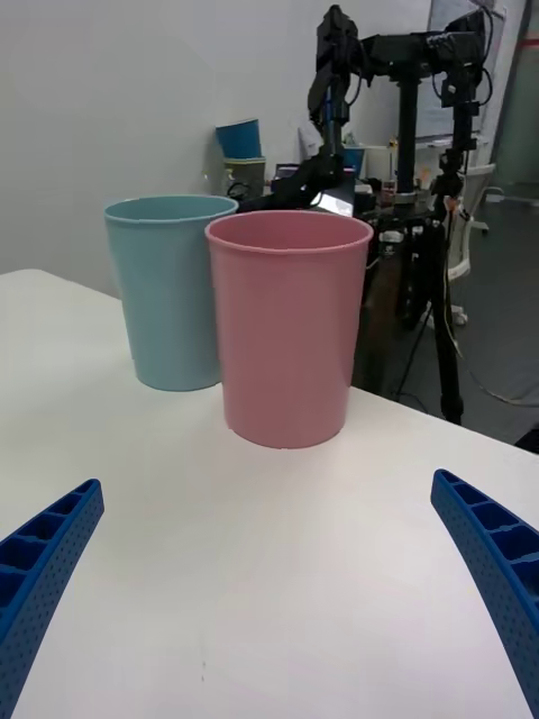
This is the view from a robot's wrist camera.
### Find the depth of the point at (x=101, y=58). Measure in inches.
59.0 in

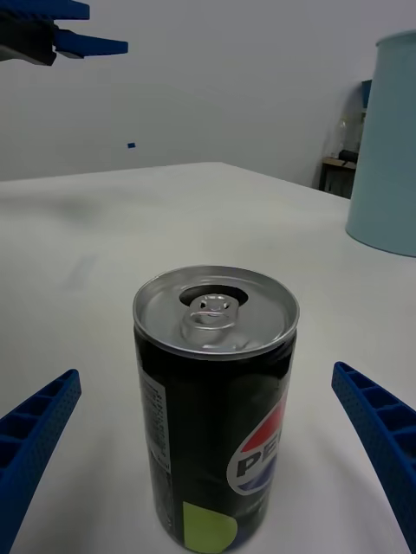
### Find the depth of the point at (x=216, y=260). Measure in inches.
15.0 in

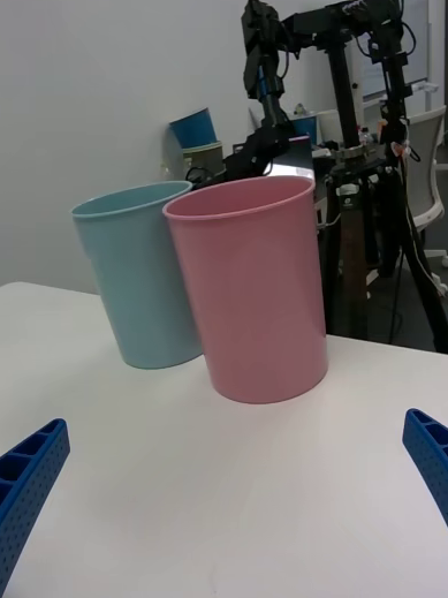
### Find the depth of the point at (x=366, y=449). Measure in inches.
16.3 in

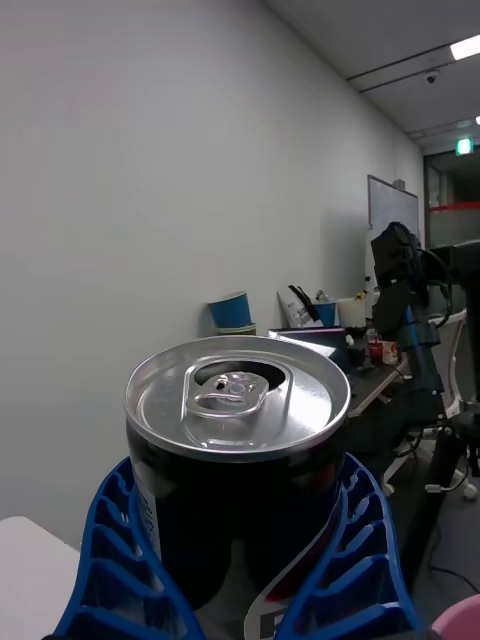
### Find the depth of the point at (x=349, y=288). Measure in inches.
136.5 in

